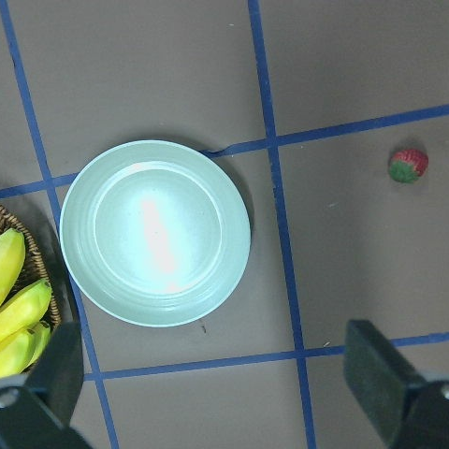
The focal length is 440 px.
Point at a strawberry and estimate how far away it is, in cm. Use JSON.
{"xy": [408, 167], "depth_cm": 39.8}
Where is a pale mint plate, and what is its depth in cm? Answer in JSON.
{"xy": [156, 234], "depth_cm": 46.2}
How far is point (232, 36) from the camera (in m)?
0.41
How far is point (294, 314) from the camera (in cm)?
47.6
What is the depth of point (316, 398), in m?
0.50
